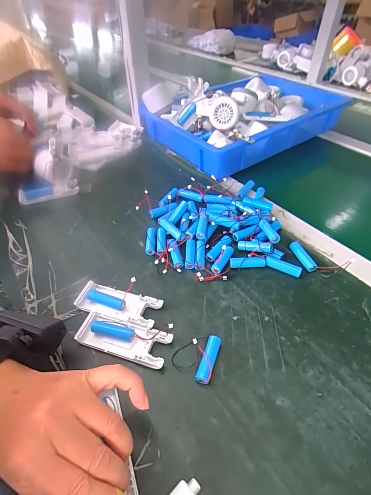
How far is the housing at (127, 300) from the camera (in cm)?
34.4
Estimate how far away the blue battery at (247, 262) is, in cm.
39.2
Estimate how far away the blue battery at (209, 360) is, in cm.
29.6
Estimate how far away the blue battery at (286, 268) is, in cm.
38.6
